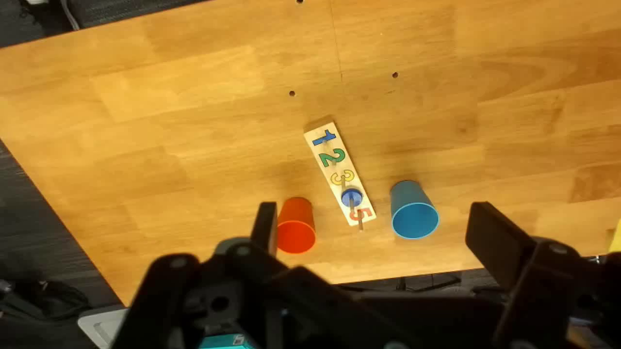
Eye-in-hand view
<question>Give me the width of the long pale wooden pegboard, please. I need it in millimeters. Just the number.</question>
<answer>54</answer>
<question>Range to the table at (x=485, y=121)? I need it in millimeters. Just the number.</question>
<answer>566</answer>
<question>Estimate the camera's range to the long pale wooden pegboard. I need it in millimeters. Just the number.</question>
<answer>612</answer>
